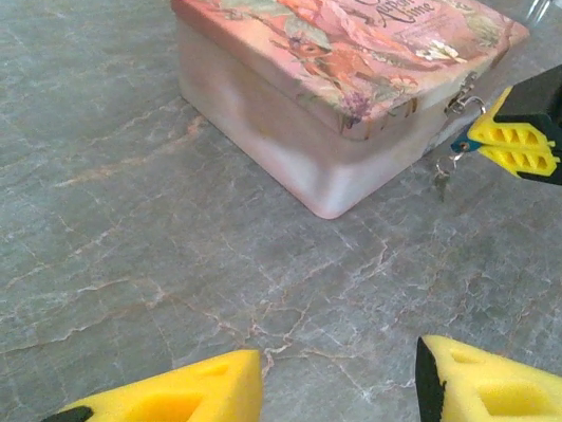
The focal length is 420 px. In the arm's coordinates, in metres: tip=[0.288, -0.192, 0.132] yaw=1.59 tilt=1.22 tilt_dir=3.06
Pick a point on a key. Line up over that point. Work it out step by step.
Key: pixel (442, 177)
Spot straight below the gripper: below the image
Offset right in the image ≈ 0.115 m
Offset up in the image ≈ 0.207 m
Image right, in the arm's axes = (cos(yaw), sin(yaw)) = (cos(1.59), sin(1.59)) = (-0.019, 1.000)
Image up, in the arm's axes = (-sin(yaw), cos(yaw)) = (-1.000, -0.019)
Move = offset right · image right + offset up · image up = 0.115 · (-0.019, 1.000) + 0.207 · (-1.000, -0.019) = (-0.209, 0.111) m
Goal = tip + move = (0.288, -0.192) + (-0.209, 0.111) = (0.079, -0.081) m
Distance to move = √((-0.209)² + 0.111²) = 0.237 m
Lined up before moving (within 0.02 m)? 0.237 ≥ 0.02, so no
